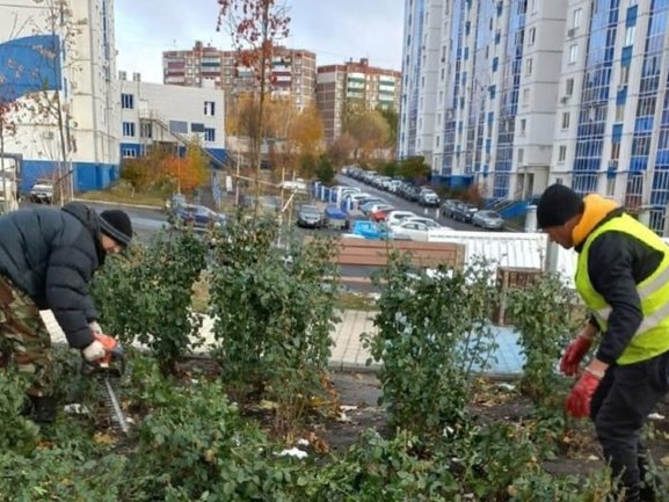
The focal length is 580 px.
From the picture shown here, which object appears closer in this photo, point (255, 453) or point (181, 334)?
point (255, 453)

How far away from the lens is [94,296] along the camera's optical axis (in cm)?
394

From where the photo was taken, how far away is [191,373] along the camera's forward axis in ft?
15.0

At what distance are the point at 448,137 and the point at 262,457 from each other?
52.7 meters

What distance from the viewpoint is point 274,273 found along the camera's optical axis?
12.2 ft

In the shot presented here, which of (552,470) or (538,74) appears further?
(538,74)

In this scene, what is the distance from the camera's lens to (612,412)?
270 centimetres

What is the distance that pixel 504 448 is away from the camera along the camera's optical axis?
8.52 feet

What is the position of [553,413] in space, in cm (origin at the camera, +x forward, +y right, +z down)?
(330, 124, 92)

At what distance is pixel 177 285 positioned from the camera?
4261mm

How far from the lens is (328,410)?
408 centimetres

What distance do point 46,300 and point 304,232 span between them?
2.17 metres

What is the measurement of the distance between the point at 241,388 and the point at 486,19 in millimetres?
47375

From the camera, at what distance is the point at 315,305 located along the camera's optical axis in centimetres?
367

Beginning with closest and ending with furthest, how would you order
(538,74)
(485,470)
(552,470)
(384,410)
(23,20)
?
(485,470)
(552,470)
(384,410)
(23,20)
(538,74)

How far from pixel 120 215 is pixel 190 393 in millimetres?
1203

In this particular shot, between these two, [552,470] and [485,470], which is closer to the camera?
[485,470]

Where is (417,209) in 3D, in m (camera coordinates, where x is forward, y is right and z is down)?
(45.27, 6.52, -3.27)

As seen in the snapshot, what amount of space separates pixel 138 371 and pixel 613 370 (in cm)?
229

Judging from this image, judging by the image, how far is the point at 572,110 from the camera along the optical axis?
35.6 meters

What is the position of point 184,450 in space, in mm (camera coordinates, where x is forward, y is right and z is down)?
(2300, -601, 801)

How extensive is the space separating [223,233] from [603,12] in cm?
3521

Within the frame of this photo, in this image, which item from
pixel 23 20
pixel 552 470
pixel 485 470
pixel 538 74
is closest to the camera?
pixel 485 470
